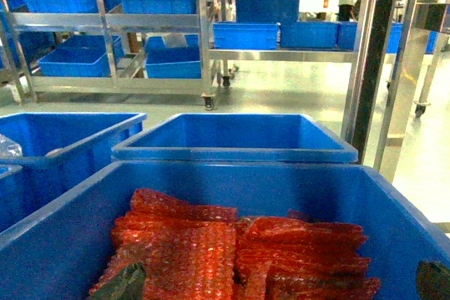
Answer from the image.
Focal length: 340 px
does the long blue bin near (52, 256) fall within 5.1 inches of gripper tips
(yes/no)
Answer: No
does the large deep blue plastic bin near (0, 191) fall within 9 inches of gripper tips
(yes/no)
Answer: No
